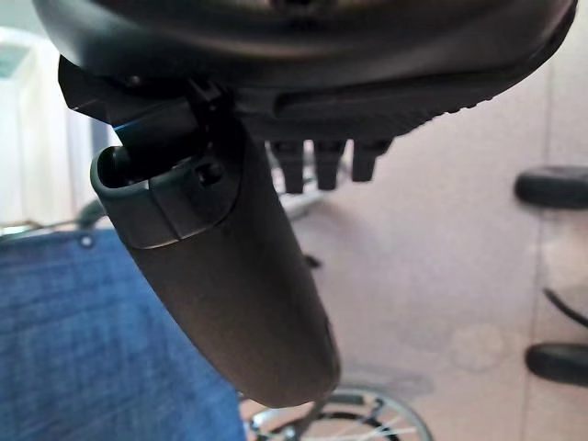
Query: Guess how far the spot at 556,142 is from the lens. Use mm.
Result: 500 mm.
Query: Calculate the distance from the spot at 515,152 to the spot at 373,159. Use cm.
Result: 56.8 cm.
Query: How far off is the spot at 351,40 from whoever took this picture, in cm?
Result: 4.5 cm.
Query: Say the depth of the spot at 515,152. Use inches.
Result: 20.8 in.
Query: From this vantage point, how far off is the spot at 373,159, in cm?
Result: 12.5 cm.
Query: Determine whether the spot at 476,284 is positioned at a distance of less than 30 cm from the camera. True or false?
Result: False.
